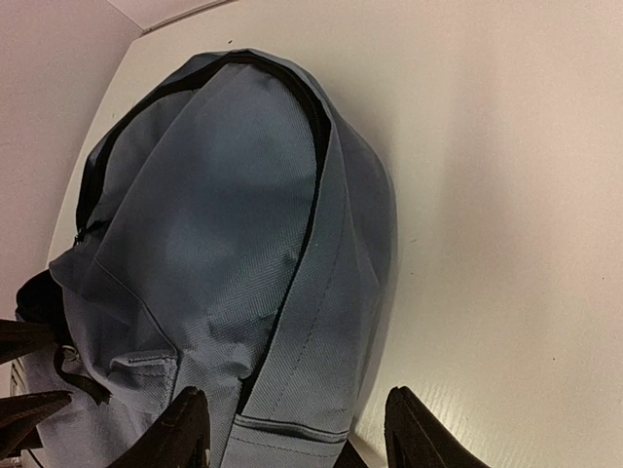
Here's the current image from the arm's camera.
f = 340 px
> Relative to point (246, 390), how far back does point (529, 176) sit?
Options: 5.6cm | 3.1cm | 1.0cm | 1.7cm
5.6cm
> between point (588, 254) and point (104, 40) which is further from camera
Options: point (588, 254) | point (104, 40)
point (104, 40)
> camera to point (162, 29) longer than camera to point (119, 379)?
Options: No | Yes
Yes
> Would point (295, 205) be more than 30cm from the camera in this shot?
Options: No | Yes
No
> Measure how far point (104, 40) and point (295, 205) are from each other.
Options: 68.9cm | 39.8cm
68.9cm
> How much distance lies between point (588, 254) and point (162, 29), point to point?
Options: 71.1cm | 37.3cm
71.1cm
